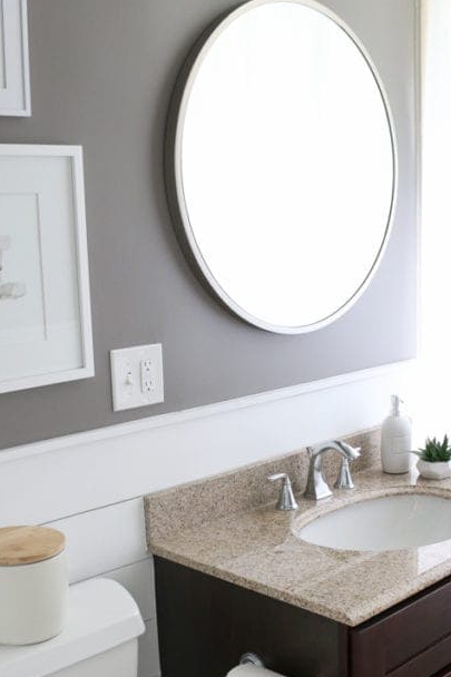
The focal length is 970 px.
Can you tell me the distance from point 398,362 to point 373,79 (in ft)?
2.34

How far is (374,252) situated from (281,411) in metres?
0.49

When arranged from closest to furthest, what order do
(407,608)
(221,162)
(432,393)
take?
1. (407,608)
2. (221,162)
3. (432,393)

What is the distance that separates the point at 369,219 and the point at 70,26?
0.92 meters

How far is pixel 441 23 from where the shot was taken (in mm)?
2500

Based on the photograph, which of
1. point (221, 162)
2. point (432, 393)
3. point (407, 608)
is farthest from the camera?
point (432, 393)

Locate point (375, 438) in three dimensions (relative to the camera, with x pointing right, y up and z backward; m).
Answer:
(0.39, -0.26, -2.46)

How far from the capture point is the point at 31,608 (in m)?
1.58

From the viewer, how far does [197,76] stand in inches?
77.7

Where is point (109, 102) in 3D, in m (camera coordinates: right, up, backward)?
(-0.21, 0.43, -1.85)

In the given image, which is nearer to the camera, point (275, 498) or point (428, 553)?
point (428, 553)

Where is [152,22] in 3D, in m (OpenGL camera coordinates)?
(-0.14, 0.60, -1.91)

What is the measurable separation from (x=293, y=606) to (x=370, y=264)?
1.01 meters

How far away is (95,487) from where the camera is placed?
1.89 m

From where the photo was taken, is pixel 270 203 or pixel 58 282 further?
pixel 270 203

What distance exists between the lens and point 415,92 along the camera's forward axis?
2.53m

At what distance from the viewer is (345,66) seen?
2307 mm

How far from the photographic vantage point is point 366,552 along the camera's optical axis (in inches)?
73.6

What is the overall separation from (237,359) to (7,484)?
0.60 m

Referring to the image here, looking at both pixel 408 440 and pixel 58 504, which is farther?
pixel 408 440

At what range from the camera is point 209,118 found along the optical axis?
2.01m

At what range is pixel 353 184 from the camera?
236 centimetres

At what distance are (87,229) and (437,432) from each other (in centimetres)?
127
